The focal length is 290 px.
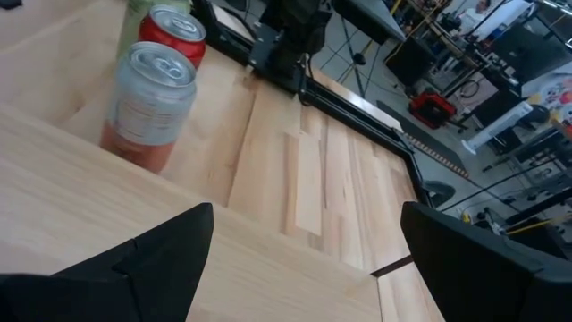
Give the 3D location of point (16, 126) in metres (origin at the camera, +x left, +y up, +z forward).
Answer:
(0.212, 0.029, 0.228)

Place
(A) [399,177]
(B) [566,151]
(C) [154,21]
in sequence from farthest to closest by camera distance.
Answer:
1. (B) [566,151]
2. (A) [399,177]
3. (C) [154,21]

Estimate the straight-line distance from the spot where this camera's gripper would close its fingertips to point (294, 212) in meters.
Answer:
0.29

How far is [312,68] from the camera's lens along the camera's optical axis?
2.344ft

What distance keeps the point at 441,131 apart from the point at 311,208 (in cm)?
436.5

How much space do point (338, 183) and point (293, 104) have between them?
0.631 ft

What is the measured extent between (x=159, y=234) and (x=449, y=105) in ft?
14.63

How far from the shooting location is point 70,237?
20.3 cm

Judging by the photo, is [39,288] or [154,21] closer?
[39,288]

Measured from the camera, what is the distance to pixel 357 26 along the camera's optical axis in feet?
3.19

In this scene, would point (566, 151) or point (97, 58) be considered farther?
point (566, 151)

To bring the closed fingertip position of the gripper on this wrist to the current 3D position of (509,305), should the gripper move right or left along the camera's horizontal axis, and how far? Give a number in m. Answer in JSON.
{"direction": "right", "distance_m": 0.038}

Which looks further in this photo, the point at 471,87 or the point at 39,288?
the point at 471,87

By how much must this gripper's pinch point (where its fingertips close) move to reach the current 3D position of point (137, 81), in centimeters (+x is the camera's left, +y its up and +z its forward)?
(12.6, 8.2, 11.6)

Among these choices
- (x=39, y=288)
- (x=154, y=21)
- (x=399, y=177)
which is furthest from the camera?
(x=399, y=177)

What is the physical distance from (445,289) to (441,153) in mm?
3951

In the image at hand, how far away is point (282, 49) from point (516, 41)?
4925 mm

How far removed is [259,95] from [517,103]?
16.610 feet

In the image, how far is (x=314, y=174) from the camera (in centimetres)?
47.0

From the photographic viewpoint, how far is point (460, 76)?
437.2 cm

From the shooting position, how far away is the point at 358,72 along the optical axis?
374.4 cm

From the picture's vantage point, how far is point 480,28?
4.13 metres

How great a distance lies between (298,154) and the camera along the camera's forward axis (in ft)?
1.58

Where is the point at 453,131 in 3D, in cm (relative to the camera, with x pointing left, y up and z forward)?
(-266.7, 50.4, 451.4)

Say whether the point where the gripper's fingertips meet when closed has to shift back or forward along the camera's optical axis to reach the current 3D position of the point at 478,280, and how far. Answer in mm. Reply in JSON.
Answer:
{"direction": "back", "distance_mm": 39}

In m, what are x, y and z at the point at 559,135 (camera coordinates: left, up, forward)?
(-3.729, 0.373, 3.868)

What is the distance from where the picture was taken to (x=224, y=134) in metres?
0.41
